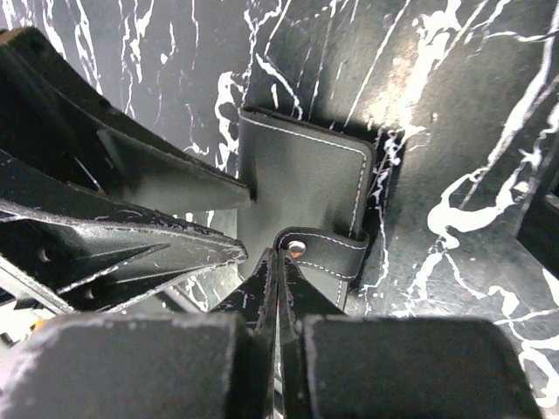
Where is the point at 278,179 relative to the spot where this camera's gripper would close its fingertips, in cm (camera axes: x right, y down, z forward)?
(-0.1, -3.6, 2.0)

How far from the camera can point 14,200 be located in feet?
0.360

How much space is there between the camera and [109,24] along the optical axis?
234 millimetres

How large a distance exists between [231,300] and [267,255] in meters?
0.044

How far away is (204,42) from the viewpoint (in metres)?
0.184

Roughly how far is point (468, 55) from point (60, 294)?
18.0 centimetres

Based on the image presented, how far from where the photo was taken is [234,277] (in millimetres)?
250

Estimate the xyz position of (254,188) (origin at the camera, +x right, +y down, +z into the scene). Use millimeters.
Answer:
(-15, -13, 183)

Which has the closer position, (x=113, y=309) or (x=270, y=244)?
(x=113, y=309)

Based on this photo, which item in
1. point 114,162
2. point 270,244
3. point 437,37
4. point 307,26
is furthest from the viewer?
point 270,244

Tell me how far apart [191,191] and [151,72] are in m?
0.102

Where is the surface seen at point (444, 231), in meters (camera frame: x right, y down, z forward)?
(0.066, 0.008, 0.139)

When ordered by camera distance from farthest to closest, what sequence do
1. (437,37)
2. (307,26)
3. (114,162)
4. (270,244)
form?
(270,244)
(114,162)
(307,26)
(437,37)

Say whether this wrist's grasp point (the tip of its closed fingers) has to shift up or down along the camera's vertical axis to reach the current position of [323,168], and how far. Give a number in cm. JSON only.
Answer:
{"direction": "up", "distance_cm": 3.9}

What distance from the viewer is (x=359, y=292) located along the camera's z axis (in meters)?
0.180

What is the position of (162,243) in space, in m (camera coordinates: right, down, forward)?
(-0.051, 0.013, 0.145)

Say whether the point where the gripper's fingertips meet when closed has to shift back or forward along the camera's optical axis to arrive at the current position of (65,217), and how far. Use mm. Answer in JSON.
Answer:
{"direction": "back", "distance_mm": 30}

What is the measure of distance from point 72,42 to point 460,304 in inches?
13.08

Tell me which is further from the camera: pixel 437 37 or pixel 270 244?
pixel 270 244

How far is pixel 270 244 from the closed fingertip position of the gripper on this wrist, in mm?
43

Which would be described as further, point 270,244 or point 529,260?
point 270,244

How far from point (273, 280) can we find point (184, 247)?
0.052 m

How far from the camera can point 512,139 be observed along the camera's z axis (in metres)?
0.113

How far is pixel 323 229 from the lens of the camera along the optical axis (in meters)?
0.163

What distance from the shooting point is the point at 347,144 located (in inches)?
5.52

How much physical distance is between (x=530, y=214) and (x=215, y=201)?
0.452 feet

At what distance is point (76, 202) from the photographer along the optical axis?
125mm
